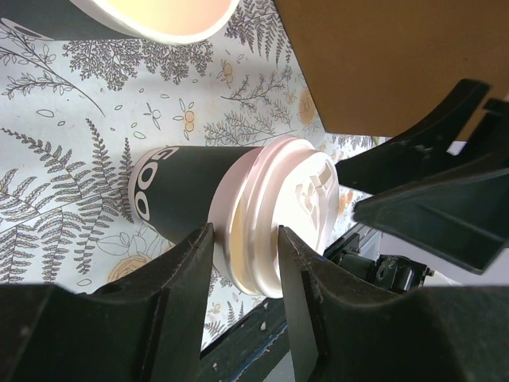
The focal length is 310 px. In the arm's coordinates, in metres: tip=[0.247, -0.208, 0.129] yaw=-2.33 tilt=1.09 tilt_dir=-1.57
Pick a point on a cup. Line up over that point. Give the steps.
Cup: at (246, 190)
Going straight down, the gripper lands at: (245, 231)
Error right in the image ≈ -0.002 m
Error up in the image ≈ 0.021 m
Image right, in the arm's axes = (cos(yaw), sin(yaw)) = (cos(-2.33), sin(-2.33)) = (-0.688, -0.725)
Image up, in the arm's axes = (-sin(yaw), cos(yaw)) = (0.725, -0.688)
Move = error right × image right + error up × image up = -0.002 × (-0.688, -0.725) + 0.021 × (0.725, -0.688) = (0.017, -0.013) m
New position = tip + move = (0.247, -0.208) + (0.017, -0.013) = (0.264, -0.221) m
Length of the move = √(0.017² + (-0.013)²) = 0.021 m
Already lined up (within 0.02 m)? 0.021 ≥ 0.02, so no
